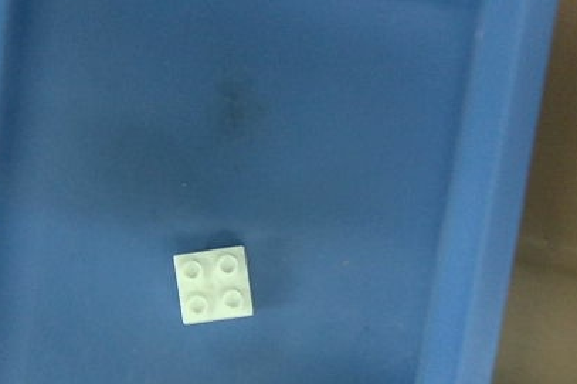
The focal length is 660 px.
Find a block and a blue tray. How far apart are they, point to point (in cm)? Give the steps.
Block: at (211, 278), depth ≈ 30.7 cm
Blue tray: at (306, 98), depth ≈ 32.2 cm
Gap in the image plane ≈ 9.9 cm
Depth gap = 32.2 - 30.7 = 1.5 cm
Total distance = √(gap in the image plane² + depth gap²) = √(9.9² + 1.5²) = 10.0 cm
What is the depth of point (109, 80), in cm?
32.2
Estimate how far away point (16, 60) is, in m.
0.322
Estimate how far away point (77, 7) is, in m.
0.321
